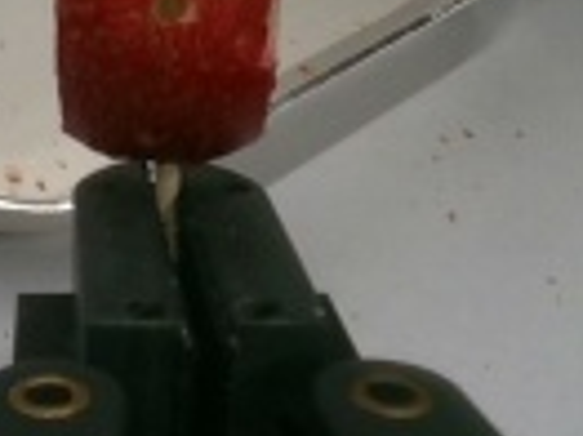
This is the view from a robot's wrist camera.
Can you tell how far the spot at pixel (x=562, y=104) is from the camera (millimetres)?

I'd estimate 218 millimetres.

The spot at pixel (x=309, y=135) or the spot at pixel (x=198, y=51): which one is nearer the camera?

Should be the spot at pixel (x=198, y=51).

From the spot at pixel (x=309, y=135), how far is the spot at pixel (x=300, y=215) (millimetres)?

Just about 19 millimetres.

